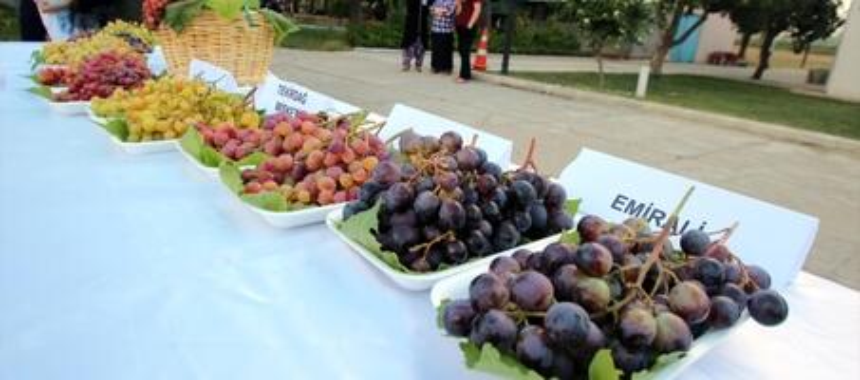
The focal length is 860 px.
- Tell me the actual length of the yellow grape bunch at (173, 109).
- 0.24 m.
- Kindly provide the distance between the label card with text at (701, 209) and the white rectangular plate at (422, 278).
- 0.34 m.
- Distance between the pile of grapes at (456, 204) and the pink grape bunch at (306, 158) please
- 0.28 m.
- Which one is closer up, the pile of grapes at (456, 204) or the pink grape bunch at (306, 158)?
- The pile of grapes.
